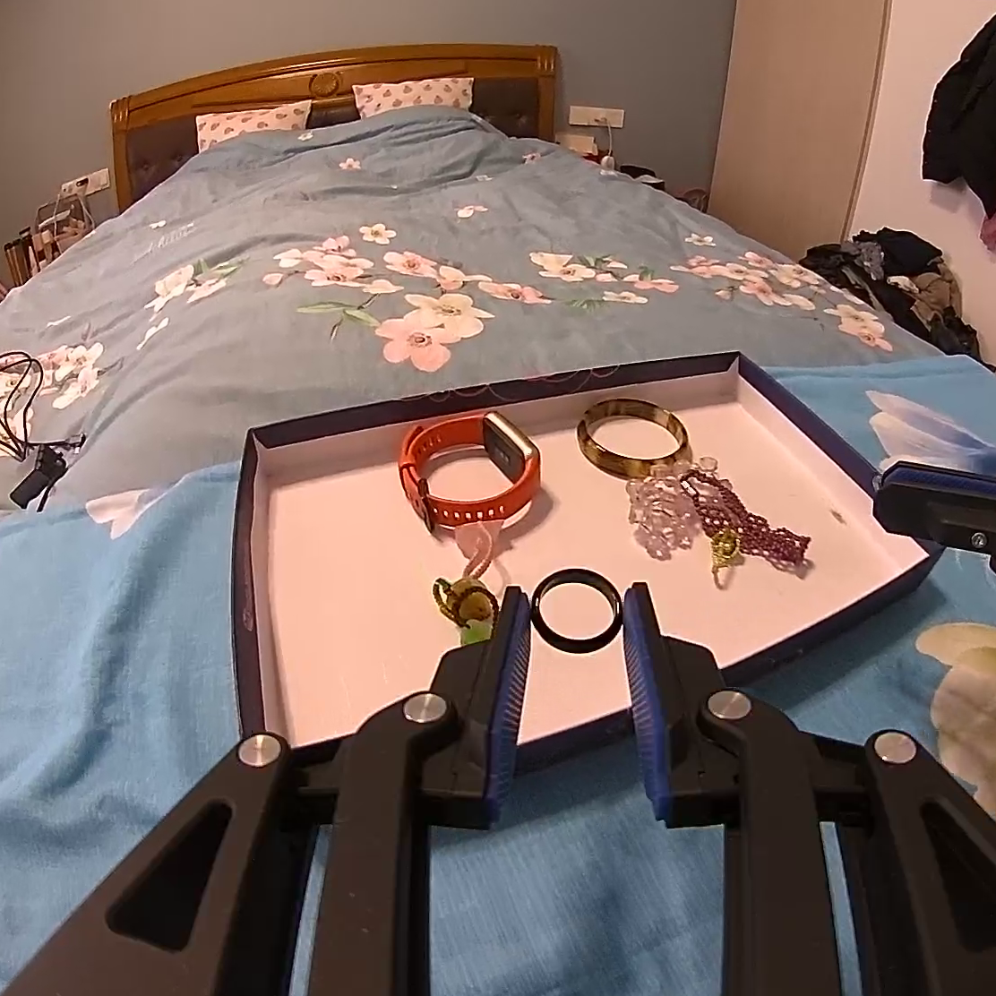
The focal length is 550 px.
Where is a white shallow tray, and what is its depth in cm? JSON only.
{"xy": [340, 634], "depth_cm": 19.7}
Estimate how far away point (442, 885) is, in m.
0.129
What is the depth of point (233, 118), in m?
1.382
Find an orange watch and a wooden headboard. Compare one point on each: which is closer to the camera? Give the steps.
Orange watch: at (510, 448), depth ≈ 26.1 cm
Wooden headboard: at (514, 80), depth ≈ 176.6 cm
Comparison: 26.1 < 176.6
Answer: orange watch
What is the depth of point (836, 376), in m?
0.394
